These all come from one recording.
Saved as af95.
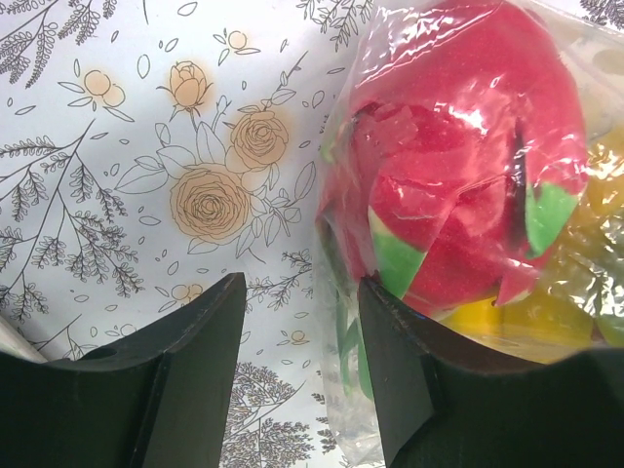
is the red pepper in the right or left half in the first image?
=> right
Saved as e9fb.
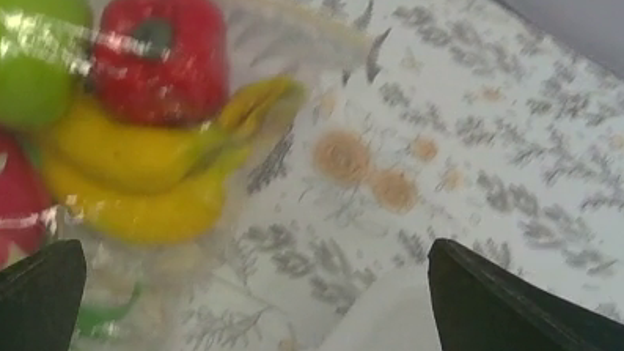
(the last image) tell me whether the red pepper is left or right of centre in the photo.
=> left
